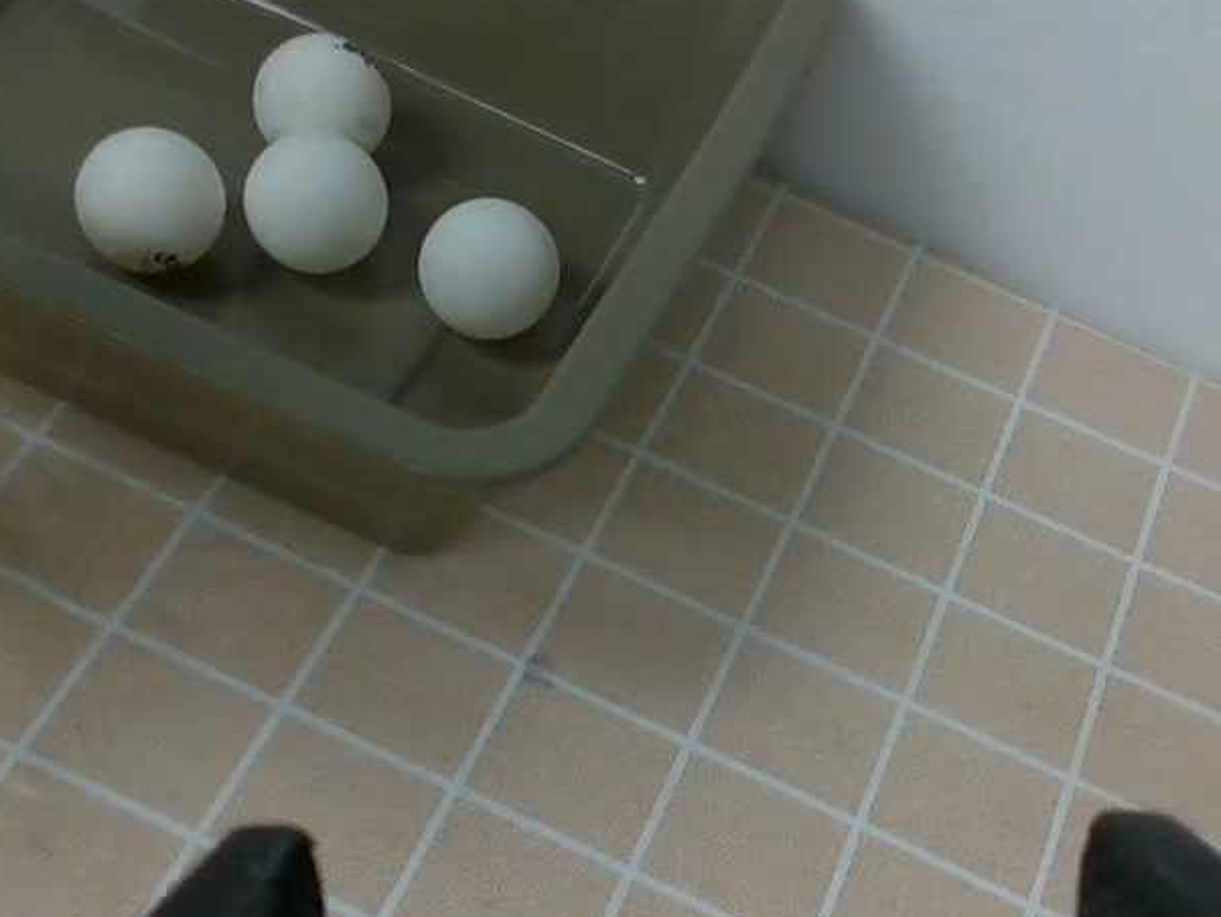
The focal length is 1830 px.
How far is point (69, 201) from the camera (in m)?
0.545
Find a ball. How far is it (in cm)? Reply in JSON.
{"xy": [491, 252], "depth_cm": 51.6}
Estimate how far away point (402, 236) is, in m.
0.561
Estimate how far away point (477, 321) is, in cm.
52.4
